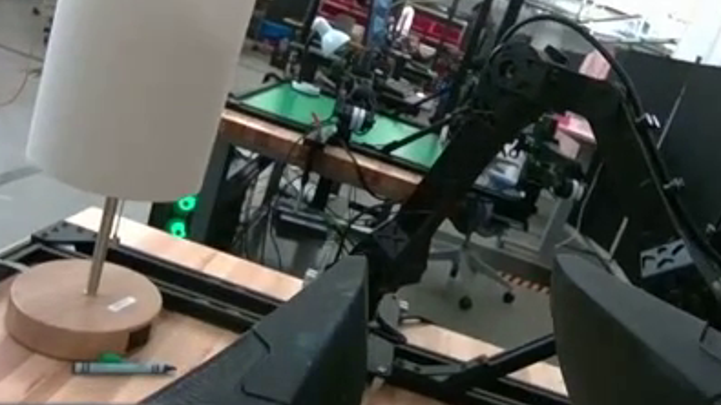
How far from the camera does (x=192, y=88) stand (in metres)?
0.525

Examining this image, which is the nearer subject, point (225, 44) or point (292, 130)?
point (225, 44)

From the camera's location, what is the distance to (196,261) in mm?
807

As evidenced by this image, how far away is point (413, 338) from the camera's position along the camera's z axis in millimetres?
779

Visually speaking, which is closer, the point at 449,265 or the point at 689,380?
the point at 689,380

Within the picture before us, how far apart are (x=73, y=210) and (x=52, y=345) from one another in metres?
2.445

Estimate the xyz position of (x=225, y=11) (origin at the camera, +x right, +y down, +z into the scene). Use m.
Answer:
(-0.114, -0.164, 0.512)

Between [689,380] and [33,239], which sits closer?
[689,380]

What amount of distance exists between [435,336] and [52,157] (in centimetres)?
50.6

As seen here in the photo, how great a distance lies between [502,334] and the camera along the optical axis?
2.832 meters

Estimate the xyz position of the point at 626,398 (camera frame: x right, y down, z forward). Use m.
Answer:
(0.035, 0.026, 0.075)

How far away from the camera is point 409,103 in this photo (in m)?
2.152

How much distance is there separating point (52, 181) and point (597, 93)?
9.870ft

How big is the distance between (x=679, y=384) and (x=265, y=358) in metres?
0.046

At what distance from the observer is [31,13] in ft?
19.365

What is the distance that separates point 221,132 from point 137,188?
1206 millimetres

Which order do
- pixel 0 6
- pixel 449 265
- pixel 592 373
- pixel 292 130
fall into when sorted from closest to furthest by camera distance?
pixel 592 373 → pixel 292 130 → pixel 449 265 → pixel 0 6

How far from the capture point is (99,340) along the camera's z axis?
577 millimetres

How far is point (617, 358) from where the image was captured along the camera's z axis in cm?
7.7

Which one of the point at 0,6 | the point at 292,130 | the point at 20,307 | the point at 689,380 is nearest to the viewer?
the point at 689,380

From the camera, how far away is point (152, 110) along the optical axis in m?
0.514

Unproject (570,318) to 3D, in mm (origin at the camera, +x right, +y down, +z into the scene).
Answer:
(34, 19, 94)

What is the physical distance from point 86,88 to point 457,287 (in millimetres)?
2882
